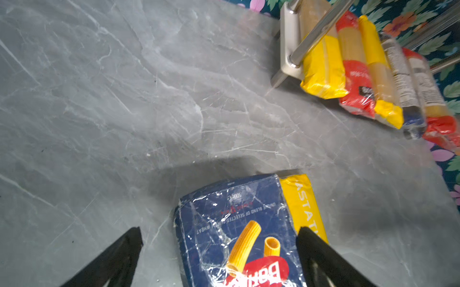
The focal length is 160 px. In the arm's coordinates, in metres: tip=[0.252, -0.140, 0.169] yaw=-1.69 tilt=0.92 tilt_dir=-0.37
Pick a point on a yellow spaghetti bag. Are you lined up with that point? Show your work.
Yellow spaghetti bag: at (388, 111)
Spot straight below the gripper: (196, 227)
Error right in the picture ≈ 0.365 m
Error up in the picture ≈ 0.192 m
Picture right, in the arm's axes = (cos(yaw), sin(yaw)) = (cos(-1.69), sin(-1.69)) = (-0.119, -0.993)
Picture up, in the arm's axes = (-sin(yaw), cos(yaw)) = (0.993, -0.119)
Move = error right × picture right + error up × picture up = 0.365 × (-0.119, -0.993) + 0.192 × (0.993, -0.119) = (0.147, -0.385) m
Target = tip + move = (0.252, -0.140) + (0.147, -0.385) = (0.399, -0.525) m
Distance to move = √(0.147² + (-0.385)²) = 0.412 m
Lined up (within 0.02 m)? 0.412 ≥ 0.02, so no
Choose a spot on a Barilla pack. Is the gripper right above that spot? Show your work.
Barilla pack: at (240, 219)
Spot straight below the gripper: (196, 227)
Error right in the picture ≈ 0.053 m
Error up in the picture ≈ 0.007 m
Picture right, in the arm's axes = (cos(yaw), sin(yaw)) = (cos(-1.69), sin(-1.69)) = (-0.119, -0.993)
Picture up, in the arm's axes = (-sin(yaw), cos(yaw)) = (0.993, -0.119)
Move = error right × picture right + error up × picture up = 0.053 × (-0.119, -0.993) + 0.007 × (0.993, -0.119) = (0.001, -0.053) m
Target = tip + move = (0.252, -0.140) + (0.001, -0.053) = (0.253, -0.193) m
Distance to move = √(0.001² + (-0.053)²) = 0.053 m
Lined up (within 0.02 m)? 0.053 ≥ 0.02, so no
